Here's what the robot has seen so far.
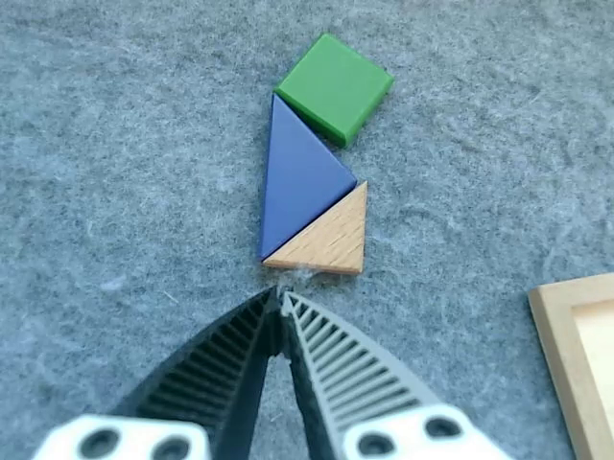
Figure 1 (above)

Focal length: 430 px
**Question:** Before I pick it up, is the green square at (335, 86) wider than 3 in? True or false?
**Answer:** false

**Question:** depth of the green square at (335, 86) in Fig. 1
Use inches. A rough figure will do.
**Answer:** Looks like 6 in.

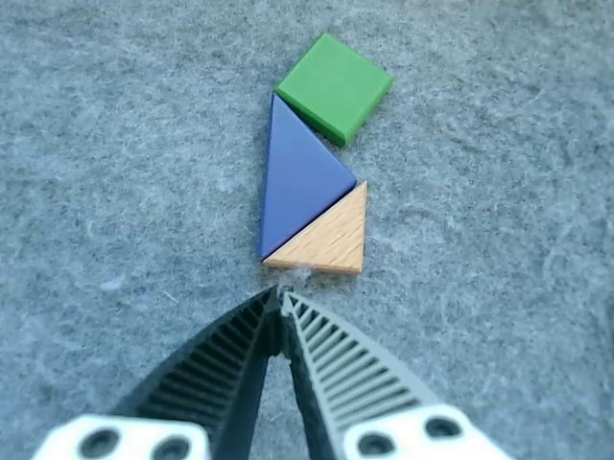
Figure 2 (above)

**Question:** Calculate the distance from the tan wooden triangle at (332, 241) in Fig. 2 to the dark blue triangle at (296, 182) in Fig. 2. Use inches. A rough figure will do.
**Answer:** About 1 in, straight-line.

